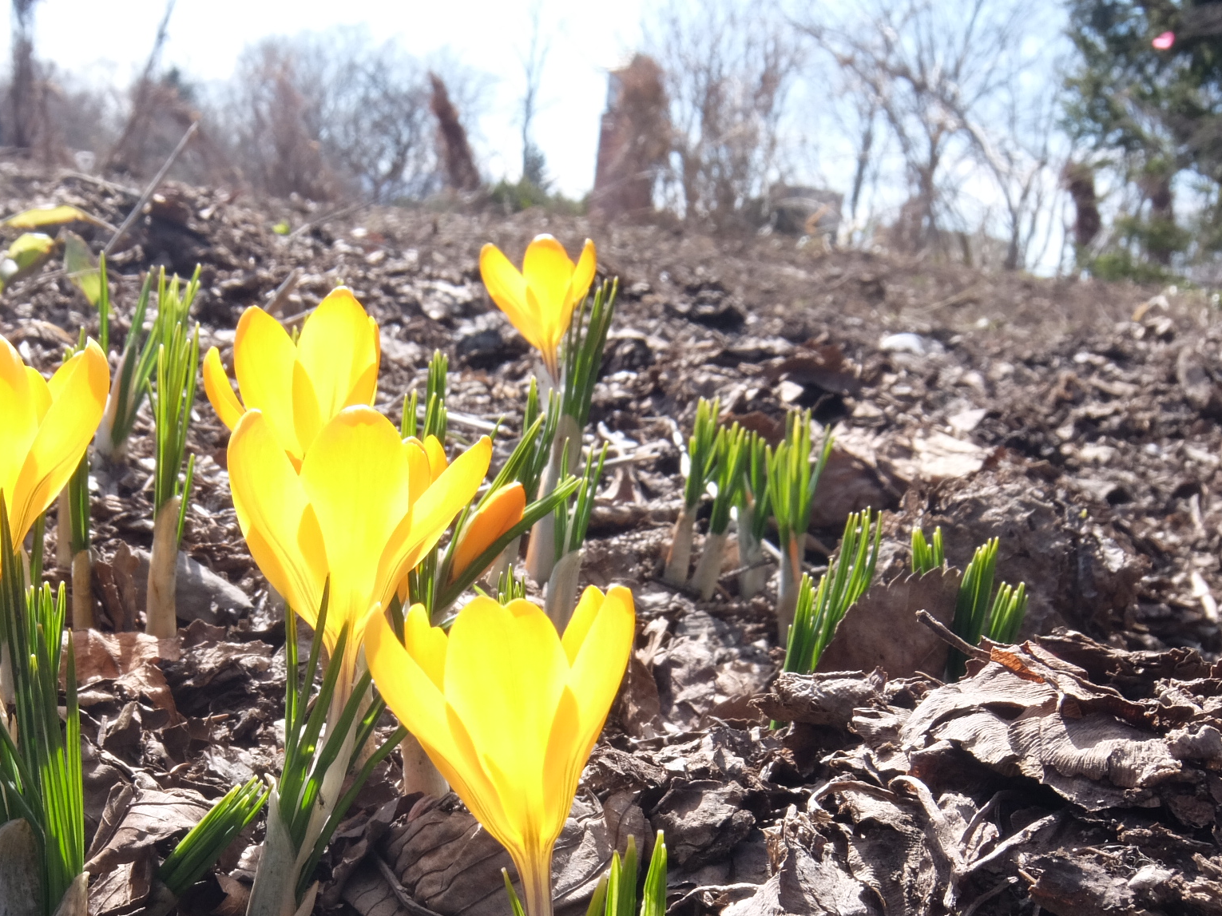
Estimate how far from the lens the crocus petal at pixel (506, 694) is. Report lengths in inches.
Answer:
Roughly 8.5 in.
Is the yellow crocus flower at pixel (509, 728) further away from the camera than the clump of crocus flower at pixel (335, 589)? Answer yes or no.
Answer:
No.
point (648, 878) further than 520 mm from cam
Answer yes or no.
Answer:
No.
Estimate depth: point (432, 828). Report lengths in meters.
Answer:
Roughly 0.319 m.
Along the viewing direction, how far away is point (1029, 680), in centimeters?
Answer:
Roughly 32.2 cm.
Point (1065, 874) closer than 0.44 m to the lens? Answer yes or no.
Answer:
Yes.
